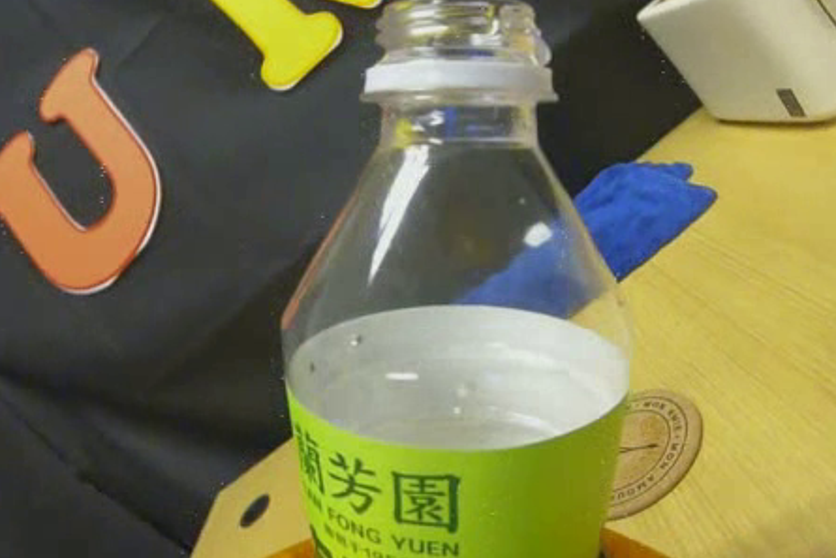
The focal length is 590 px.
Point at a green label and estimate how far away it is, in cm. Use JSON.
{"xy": [453, 530], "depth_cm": 8.6}
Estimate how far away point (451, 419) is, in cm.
8.4
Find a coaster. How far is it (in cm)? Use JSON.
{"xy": [662, 418], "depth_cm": 30.8}
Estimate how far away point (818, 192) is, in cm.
37.0
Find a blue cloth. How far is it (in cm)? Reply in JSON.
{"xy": [637, 205], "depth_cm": 53.7}
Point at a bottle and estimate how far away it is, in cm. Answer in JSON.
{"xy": [453, 318], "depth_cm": 8.6}
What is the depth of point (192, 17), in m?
0.56
